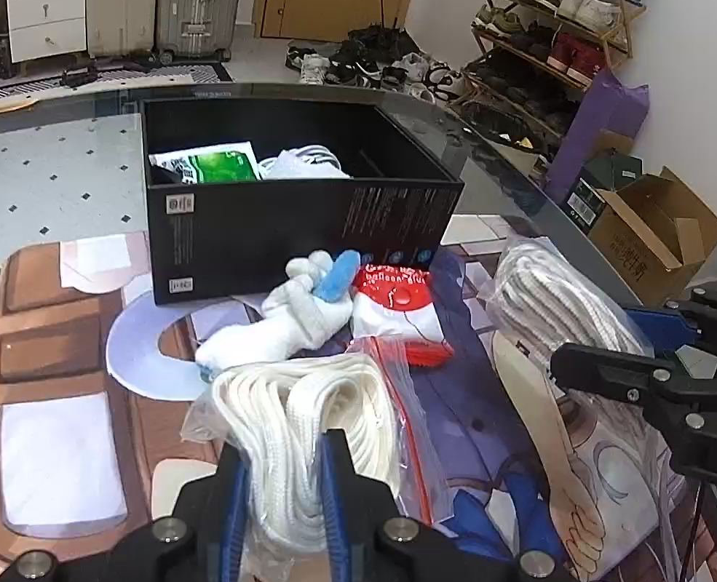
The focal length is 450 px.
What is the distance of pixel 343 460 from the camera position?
0.328ft

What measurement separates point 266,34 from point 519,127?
5.559 feet

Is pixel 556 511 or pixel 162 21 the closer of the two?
pixel 556 511

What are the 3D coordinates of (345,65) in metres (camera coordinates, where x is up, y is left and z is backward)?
(0.962, 0.025, -1.738)

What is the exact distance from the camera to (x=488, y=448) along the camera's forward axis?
0.715 feet

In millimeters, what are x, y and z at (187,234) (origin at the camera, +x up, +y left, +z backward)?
(28, 80, -199)

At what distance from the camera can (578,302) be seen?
0.548ft

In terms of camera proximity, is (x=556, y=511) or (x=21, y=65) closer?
(x=556, y=511)

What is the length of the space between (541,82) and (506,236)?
1617 millimetres

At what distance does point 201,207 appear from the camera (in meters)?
0.193

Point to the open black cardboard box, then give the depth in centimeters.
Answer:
(290, 223), 22.1 centimeters

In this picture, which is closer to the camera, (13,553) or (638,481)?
(13,553)

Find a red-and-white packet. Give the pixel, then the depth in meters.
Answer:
(396, 296), 0.246 meters

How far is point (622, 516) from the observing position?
206 millimetres

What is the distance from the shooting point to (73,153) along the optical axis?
1.030m

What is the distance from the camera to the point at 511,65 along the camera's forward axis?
1.713 meters

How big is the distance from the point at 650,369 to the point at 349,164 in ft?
0.896

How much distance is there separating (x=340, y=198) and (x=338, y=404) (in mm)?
119

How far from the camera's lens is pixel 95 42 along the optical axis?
142.7 centimetres
